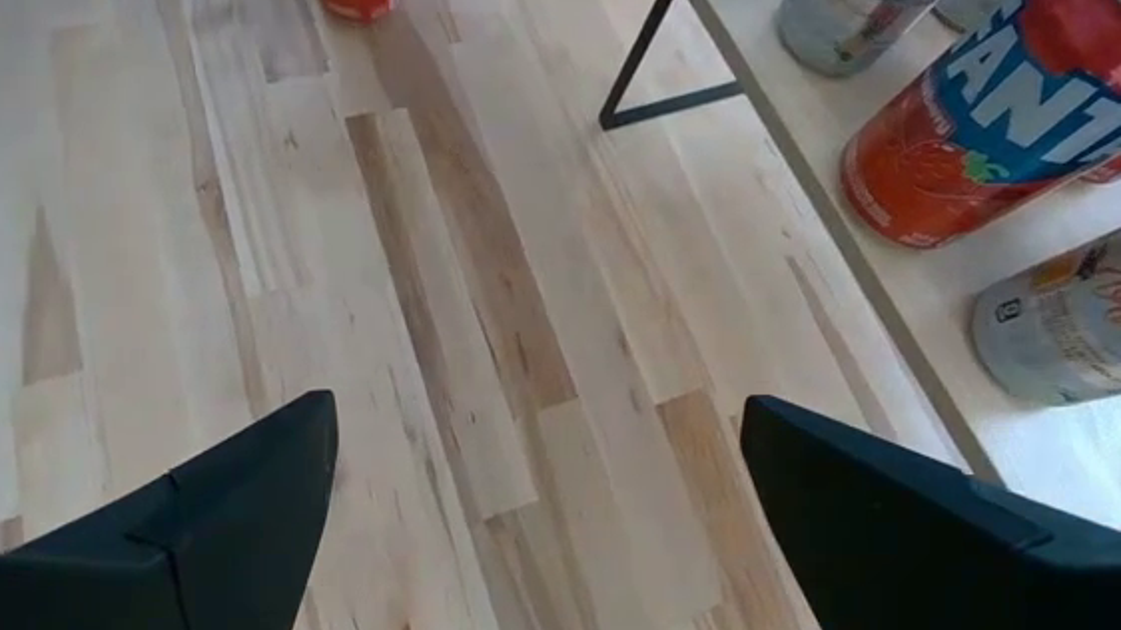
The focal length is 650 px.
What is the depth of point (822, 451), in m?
0.085
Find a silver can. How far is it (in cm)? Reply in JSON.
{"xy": [1048, 314], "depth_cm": 24.4}
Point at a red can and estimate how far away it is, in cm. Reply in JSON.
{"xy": [998, 126], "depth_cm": 21.9}
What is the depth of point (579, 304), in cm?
42.2
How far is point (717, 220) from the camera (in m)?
0.459
